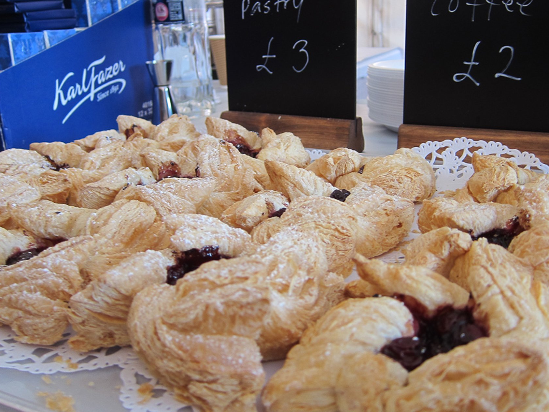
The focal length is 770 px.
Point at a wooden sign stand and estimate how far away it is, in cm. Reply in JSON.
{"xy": [506, 137], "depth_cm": 72.5}
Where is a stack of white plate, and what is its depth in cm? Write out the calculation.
Position in the image: (386, 93)
Edge pixels: (386, 60), (388, 128)
Span in the image = sqrt((388 - 386)**2 + (128 - 60)**2) = 68 px
True span ~ 7.6 cm
Distance = focal length * true span / span in the image = 770 * 7.6 / 68 = 86.1 cm
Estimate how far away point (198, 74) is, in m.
1.02
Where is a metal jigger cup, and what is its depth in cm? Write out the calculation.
Position in the image: (162, 86)
Edge pixels: (158, 60), (167, 118)
Span in the image = sqrt((167 - 158)**2 + (118 - 60)**2) = 59 px
True span ~ 7.1 cm
Distance = focal length * true span / span in the image = 770 * 7.1 / 59 = 92.7 cm
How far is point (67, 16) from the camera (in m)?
0.87
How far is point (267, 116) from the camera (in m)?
0.84
